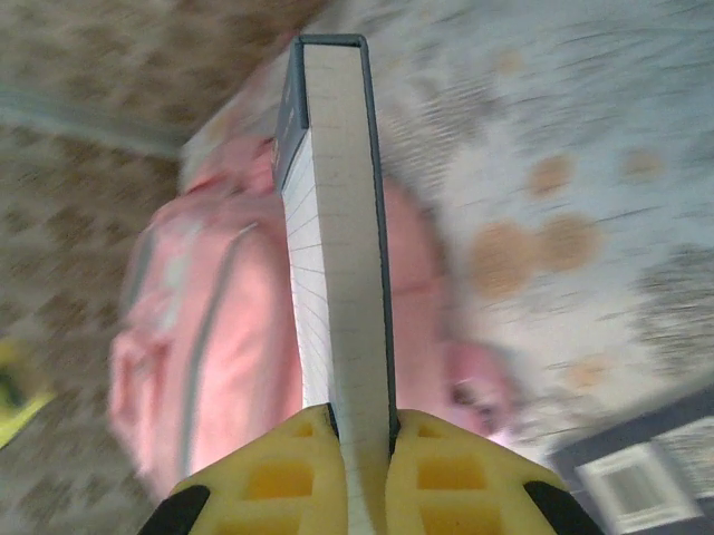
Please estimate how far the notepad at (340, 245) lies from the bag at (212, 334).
approx 24 cm
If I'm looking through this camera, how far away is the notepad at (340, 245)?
Roughly 7 cm.
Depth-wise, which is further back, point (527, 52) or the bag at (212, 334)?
Farther: the bag at (212, 334)
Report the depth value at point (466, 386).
I'd say 26 cm.
